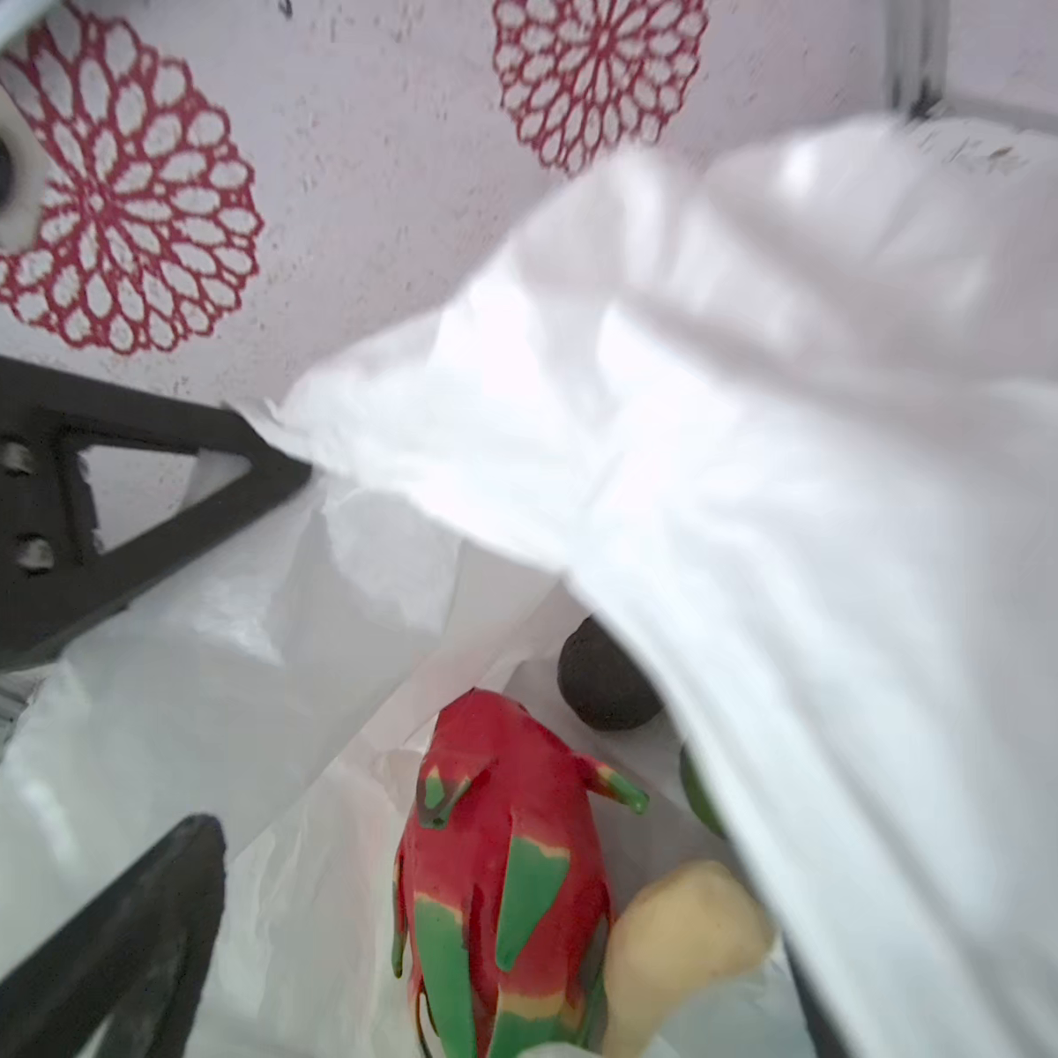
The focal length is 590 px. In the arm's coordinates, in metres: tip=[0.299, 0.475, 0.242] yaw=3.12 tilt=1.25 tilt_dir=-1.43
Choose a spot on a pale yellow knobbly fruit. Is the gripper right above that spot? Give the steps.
Pale yellow knobbly fruit: pixel (681, 945)
Going straight down, the gripper lands at: (714, 979)
Error right in the picture ≈ -0.009 m
Error up in the picture ≈ 0.010 m
Picture right, in the arm's axes = (cos(yaw), sin(yaw)) = (cos(3.12), sin(3.12)) = (-1.000, 0.022)
Picture up, in the arm's axes = (-sin(yaw), cos(yaw)) = (-0.022, -1.000)
Move = error right * picture right + error up * picture up = -0.009 * (-1.000, 0.022) + 0.010 * (-0.022, -1.000) = (0.009, -0.010) m
Goal = tip + move = (0.299, 0.475) + (0.009, -0.010) = (0.308, 0.465) m
Length of the move = sqrt(0.009^2 + (-0.010)^2) = 0.013 m
Lined up (within 0.02 m)? 0.013 < 0.02, so yes
